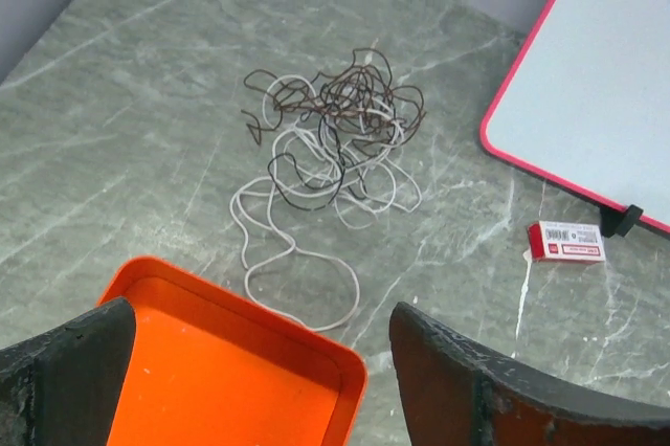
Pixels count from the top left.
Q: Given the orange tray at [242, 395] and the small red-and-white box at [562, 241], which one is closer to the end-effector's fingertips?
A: orange tray
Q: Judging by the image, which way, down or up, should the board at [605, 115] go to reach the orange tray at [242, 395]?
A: down
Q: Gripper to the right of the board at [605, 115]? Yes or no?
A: no
